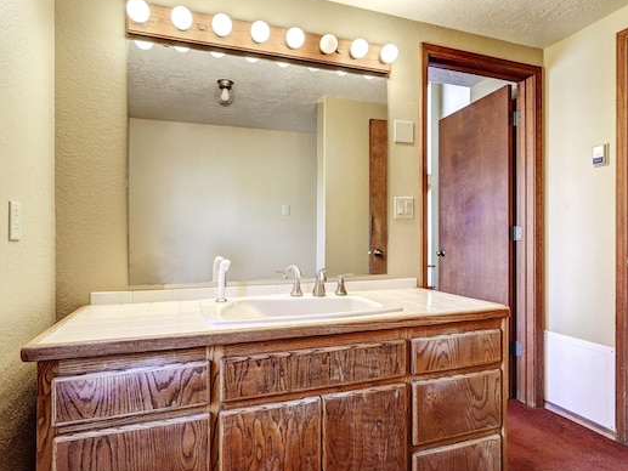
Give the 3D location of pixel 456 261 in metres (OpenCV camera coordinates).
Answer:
(1.09, 0.20, 2.95)

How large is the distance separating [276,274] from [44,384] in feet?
3.31

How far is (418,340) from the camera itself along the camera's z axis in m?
1.36

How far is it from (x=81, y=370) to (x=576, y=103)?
2717mm

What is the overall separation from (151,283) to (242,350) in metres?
0.69

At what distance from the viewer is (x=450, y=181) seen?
3.02m

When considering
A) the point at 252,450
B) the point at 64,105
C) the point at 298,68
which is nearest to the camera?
the point at 252,450

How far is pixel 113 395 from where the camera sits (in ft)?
3.36

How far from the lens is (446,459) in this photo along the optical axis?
55.0 inches

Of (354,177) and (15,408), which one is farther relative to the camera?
(354,177)

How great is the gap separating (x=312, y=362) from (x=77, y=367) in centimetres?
66

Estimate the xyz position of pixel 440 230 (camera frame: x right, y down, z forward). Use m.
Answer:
(1.03, -0.04, 3.15)

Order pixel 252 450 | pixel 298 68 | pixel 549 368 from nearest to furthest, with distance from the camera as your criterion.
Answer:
pixel 252 450
pixel 298 68
pixel 549 368

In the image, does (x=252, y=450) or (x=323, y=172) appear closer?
(x=252, y=450)

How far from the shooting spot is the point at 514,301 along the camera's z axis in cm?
254

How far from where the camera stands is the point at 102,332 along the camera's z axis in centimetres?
112

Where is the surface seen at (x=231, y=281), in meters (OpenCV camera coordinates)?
(-0.38, 0.21, 1.75)

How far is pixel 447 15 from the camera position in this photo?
203 cm

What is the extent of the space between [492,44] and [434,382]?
2.00 metres

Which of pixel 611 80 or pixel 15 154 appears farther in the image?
pixel 611 80

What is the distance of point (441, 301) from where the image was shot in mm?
1622

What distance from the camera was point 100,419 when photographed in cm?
101

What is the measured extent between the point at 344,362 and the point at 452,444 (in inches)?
22.2
